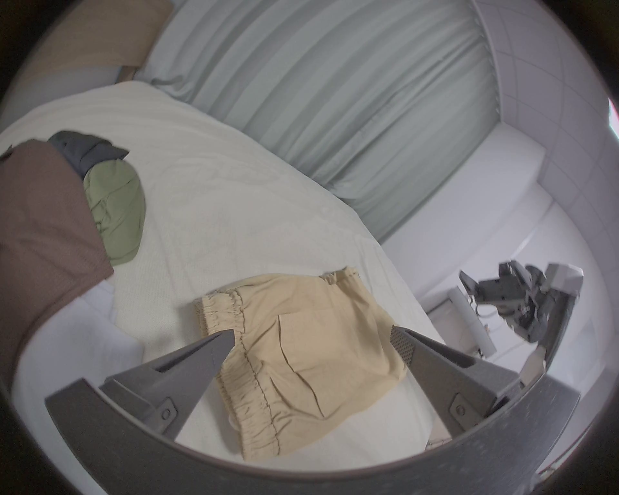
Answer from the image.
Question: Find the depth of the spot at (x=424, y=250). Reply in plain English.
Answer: The range from the camera to the spot at (x=424, y=250) is 70.8in.

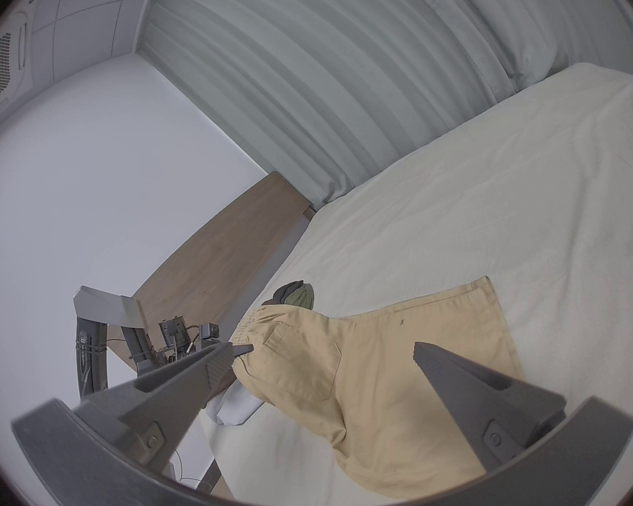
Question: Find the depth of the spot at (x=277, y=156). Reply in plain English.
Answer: The range from the camera to the spot at (x=277, y=156) is 51.3in.

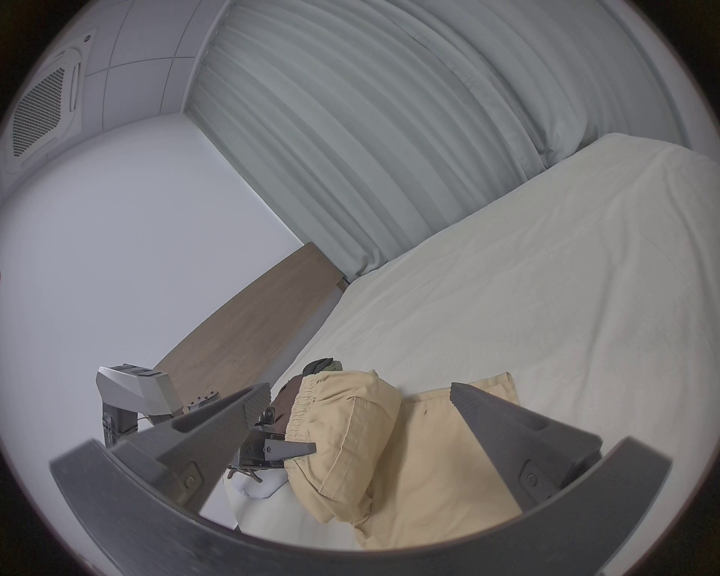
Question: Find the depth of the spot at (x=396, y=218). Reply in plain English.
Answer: The range from the camera to the spot at (x=396, y=218) is 44.7in.

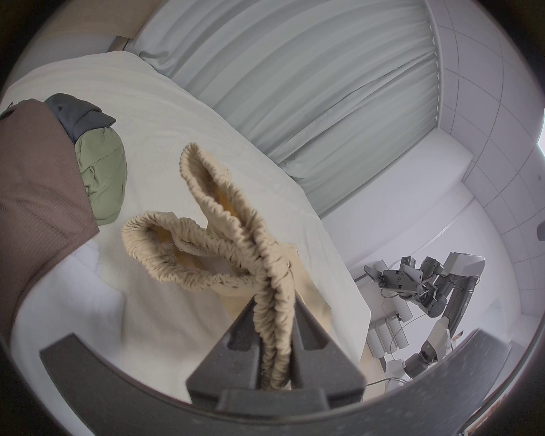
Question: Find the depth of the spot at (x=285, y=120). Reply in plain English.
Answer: The range from the camera to the spot at (x=285, y=120) is 41.7in.

